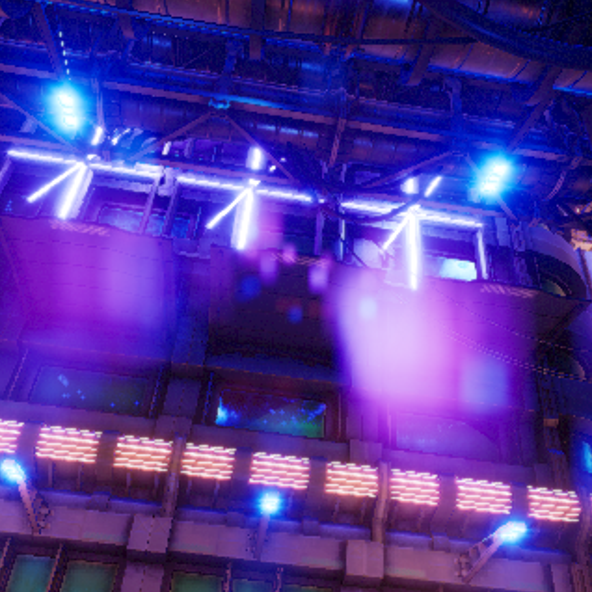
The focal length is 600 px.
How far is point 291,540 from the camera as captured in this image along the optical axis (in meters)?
14.4

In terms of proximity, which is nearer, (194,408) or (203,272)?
(194,408)

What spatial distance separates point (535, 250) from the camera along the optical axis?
67.7 ft

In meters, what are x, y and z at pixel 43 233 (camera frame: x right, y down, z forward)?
(-5.80, -1.47, 13.72)

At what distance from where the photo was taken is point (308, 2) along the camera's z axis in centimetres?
648

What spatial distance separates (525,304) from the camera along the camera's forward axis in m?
14.4

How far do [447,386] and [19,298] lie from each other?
12.4 metres

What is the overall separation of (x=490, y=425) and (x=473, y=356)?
7.70ft

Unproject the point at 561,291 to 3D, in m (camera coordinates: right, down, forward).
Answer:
(9.65, -0.22, 21.57)

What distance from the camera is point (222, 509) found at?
49.2 feet

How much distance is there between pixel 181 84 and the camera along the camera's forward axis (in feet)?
40.6

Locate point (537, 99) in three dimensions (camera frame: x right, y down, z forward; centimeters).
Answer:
(297, -243, 719)

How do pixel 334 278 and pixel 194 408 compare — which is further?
pixel 194 408

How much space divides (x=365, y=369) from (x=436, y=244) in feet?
19.7

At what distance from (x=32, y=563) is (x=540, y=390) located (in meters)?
13.9

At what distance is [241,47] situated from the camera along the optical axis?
13.0 metres

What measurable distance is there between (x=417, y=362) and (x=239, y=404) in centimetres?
518

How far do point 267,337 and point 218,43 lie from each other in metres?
7.72

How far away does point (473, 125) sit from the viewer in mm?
12867

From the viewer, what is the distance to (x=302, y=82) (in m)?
14.5

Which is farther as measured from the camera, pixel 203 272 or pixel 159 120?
pixel 203 272

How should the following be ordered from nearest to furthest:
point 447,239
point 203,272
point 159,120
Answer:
point 159,120 → point 203,272 → point 447,239

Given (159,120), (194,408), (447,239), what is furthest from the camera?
(447,239)
